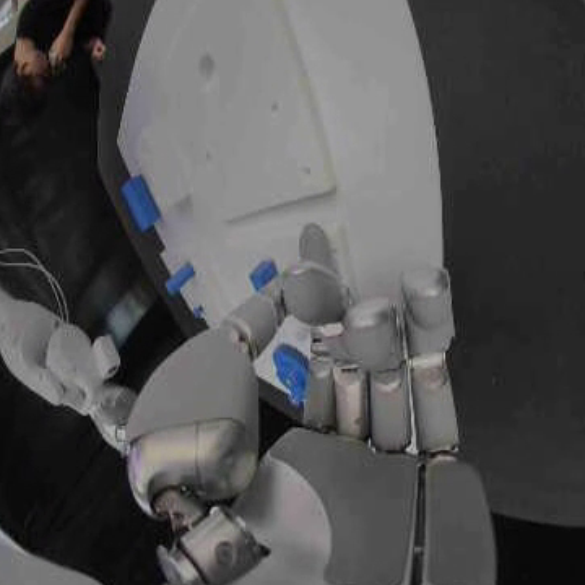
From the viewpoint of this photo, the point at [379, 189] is 0.089 m away.
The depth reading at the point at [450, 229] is 0.079 m.
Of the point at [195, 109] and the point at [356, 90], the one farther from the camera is the point at [195, 109].
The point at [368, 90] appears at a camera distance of 0.069 m.
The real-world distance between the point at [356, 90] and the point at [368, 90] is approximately 0.005 m.
